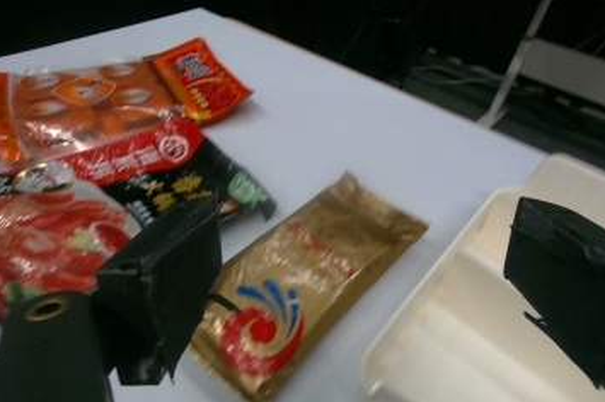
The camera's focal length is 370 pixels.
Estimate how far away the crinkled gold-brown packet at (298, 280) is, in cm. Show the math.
Real size ≈ 8.2 cm
Edges: (256, 241), (340, 318)
Apparent size = √((340 − 256)² + (318 − 241)²) = 114 px
Distance from the camera = focal length × real size ÷ apparent size = 370 × 8.2 ÷ 114 = 26.6 cm
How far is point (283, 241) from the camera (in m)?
0.276
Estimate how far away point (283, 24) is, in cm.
159.2
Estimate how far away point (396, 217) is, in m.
0.316
